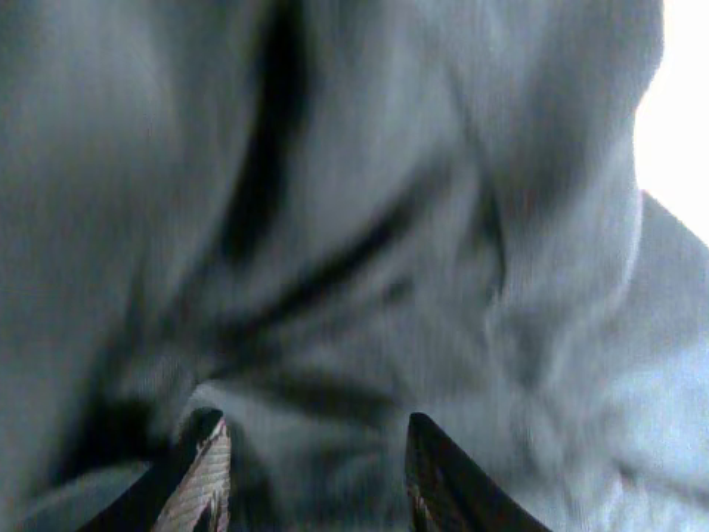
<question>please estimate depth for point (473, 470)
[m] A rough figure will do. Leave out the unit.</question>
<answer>0.07</answer>
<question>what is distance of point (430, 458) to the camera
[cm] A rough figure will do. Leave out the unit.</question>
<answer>8</answer>
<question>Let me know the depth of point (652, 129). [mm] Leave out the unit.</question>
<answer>126</answer>
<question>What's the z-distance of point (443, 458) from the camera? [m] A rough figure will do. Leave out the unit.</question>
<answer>0.07</answer>
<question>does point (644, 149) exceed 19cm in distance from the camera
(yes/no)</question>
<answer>No.</answer>
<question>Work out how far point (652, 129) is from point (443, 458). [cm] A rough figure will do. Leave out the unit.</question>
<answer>10</answer>
